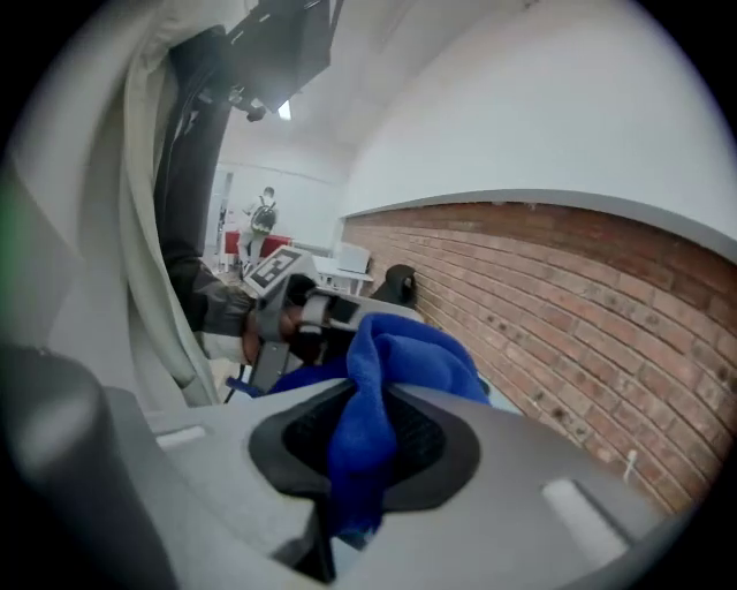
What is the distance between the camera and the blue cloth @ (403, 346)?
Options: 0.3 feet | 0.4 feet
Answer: 0.4 feet
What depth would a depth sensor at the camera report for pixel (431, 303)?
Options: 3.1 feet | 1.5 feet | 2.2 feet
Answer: 3.1 feet
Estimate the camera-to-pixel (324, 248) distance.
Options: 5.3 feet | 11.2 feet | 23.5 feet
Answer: 11.2 feet
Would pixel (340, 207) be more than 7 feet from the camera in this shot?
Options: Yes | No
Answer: Yes
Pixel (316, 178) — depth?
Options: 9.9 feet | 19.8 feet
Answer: 9.9 feet
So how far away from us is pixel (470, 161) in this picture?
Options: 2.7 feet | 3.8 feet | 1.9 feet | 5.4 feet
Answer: 1.9 feet
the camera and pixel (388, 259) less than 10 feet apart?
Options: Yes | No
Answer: Yes
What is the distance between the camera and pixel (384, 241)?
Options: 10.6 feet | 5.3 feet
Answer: 5.3 feet
